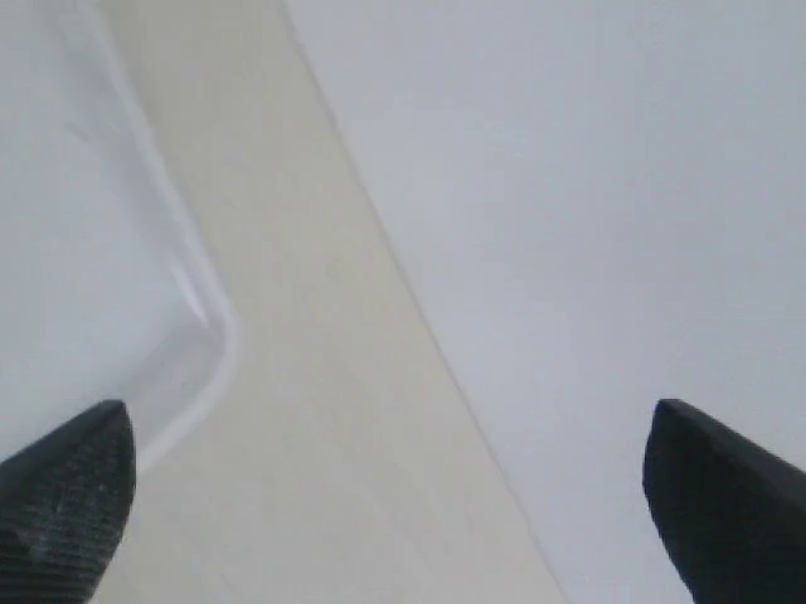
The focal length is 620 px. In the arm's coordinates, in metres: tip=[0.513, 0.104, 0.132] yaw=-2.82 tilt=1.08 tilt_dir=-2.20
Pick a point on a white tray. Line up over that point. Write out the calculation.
White tray: at (116, 311)
Spot straight below the gripper: (3, 416)
Gap right in the image: about 0.034 m
Gap up in the image: about 0.037 m
Image right, in the arm's axes = (cos(yaw), sin(yaw)) = (cos(-2.82), sin(-2.82)) = (-0.949, -0.316)
Image up, in the arm's axes = (-sin(yaw), cos(yaw)) = (0.316, -0.949)
Move = gap right * image right + gap up * image up = 0.034 * (-0.949, -0.316) + 0.037 * (0.316, -0.949) = (-0.021, -0.046) m
Goal = tip + move = (0.513, 0.104) + (-0.021, -0.046) = (0.492, 0.058) m
Length of the move = sqrt((-0.021)^2 + (-0.046)^2) = 0.051 m
Lined up to begin with (within 0.02 m)? 0.051 >= 0.02, so no
